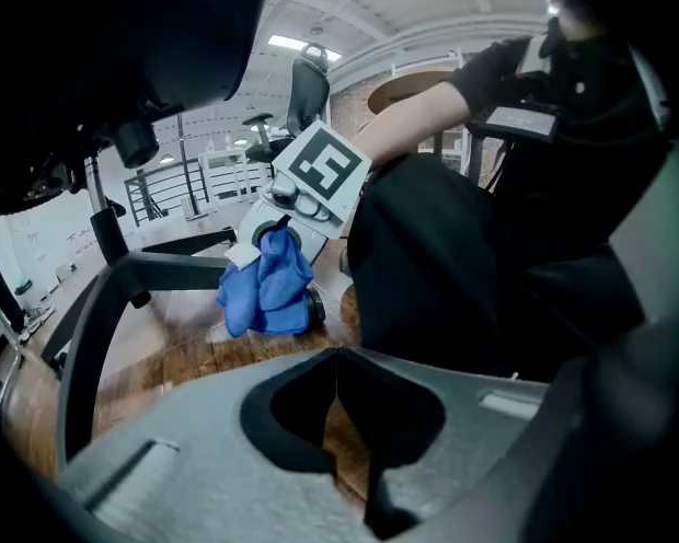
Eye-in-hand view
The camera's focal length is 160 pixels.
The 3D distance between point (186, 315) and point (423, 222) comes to 46.5 centimetres.
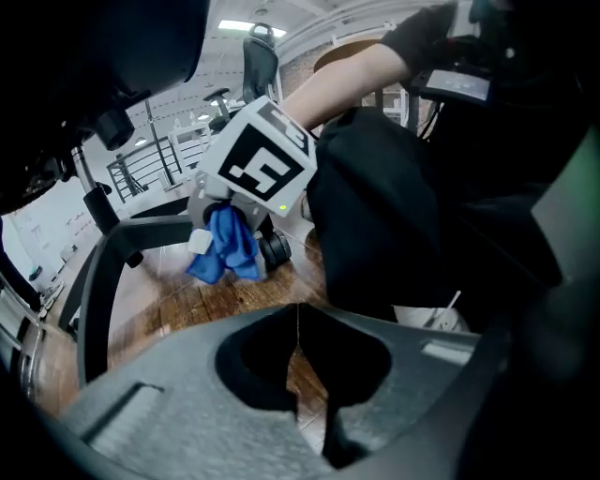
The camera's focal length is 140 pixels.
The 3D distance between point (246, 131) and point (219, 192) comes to 6.1 centimetres.
